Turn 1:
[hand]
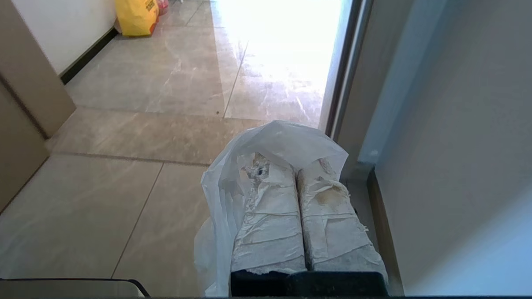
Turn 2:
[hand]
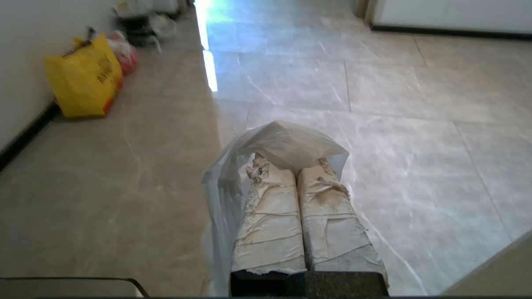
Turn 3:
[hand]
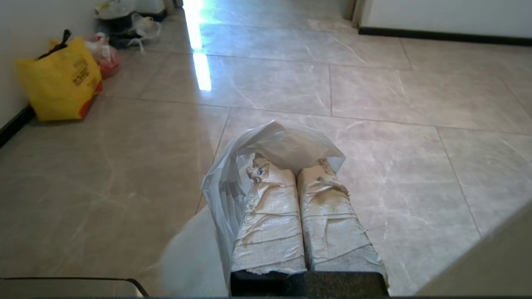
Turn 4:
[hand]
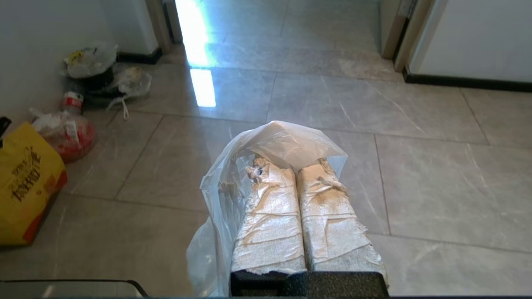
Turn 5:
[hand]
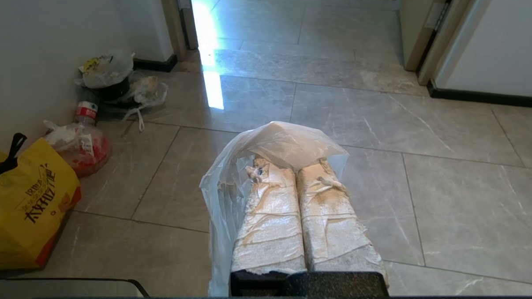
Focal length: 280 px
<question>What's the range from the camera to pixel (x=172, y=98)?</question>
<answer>approximately 122.2 cm</answer>
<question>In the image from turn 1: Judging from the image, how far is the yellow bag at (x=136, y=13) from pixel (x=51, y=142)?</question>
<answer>approximately 86.5 cm</answer>
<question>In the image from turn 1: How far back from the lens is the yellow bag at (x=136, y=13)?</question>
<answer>approximately 153.7 cm</answer>
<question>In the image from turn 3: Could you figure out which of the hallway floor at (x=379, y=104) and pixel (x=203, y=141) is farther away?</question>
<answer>the hallway floor at (x=379, y=104)</answer>
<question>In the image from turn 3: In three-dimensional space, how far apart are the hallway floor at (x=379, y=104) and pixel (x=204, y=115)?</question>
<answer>approximately 74.4 cm</answer>
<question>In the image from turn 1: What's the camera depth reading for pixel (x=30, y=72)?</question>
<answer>approximately 95.3 cm</answer>
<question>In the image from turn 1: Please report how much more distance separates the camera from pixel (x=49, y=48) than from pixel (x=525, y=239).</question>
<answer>approximately 87.4 cm</answer>
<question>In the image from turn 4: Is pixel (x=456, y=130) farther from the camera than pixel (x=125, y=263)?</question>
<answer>yes</answer>
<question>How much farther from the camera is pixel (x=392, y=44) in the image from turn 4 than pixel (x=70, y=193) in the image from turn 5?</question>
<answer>58.4 cm</answer>
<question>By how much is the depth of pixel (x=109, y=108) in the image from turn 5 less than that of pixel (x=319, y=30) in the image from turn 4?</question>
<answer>58.5 cm</answer>
